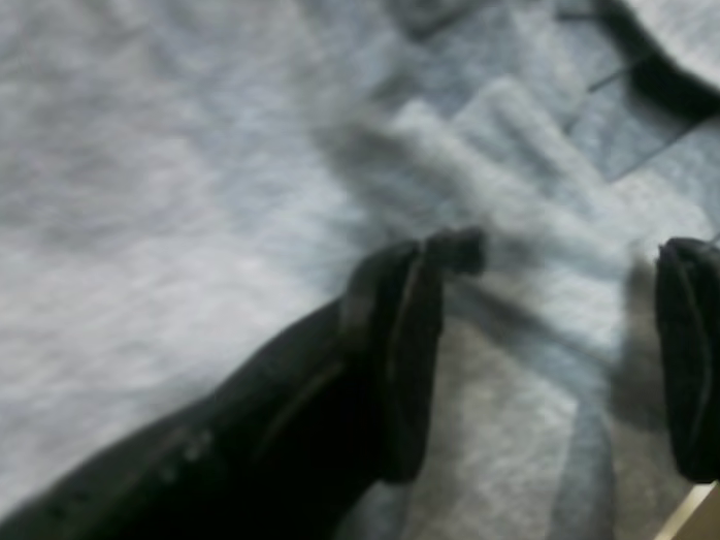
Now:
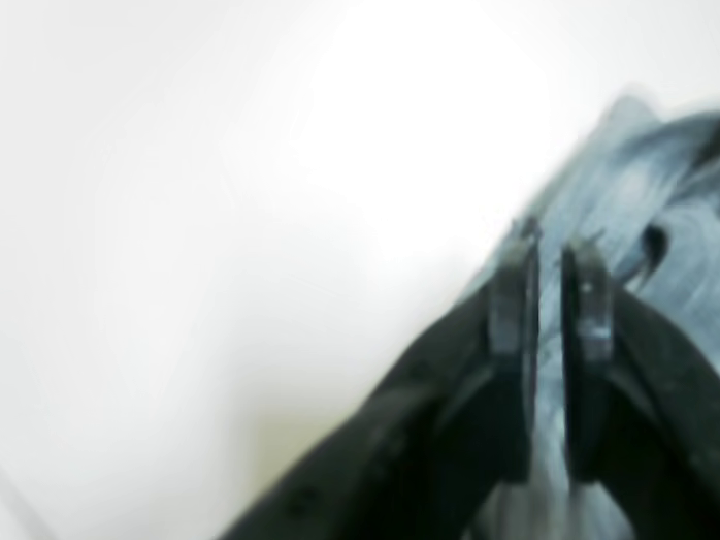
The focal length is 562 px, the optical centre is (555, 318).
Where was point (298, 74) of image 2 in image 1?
out of view
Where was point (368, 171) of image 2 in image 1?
out of view
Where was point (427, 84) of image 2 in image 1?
out of view
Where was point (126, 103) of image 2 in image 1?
out of view
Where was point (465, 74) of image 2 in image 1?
out of view
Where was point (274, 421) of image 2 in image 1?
out of view
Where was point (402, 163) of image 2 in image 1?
out of view
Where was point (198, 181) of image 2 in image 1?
out of view
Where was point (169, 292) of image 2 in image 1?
out of view
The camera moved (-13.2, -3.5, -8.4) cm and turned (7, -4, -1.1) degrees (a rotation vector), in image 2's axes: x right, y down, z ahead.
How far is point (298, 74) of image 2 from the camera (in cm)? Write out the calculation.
Same point in image 1: out of view, so can't triangulate
Depth by eye ≈ 19.5 cm
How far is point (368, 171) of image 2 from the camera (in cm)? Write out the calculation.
Same point in image 1: out of view, so can't triangulate
Depth by eye ≈ 19.7 cm
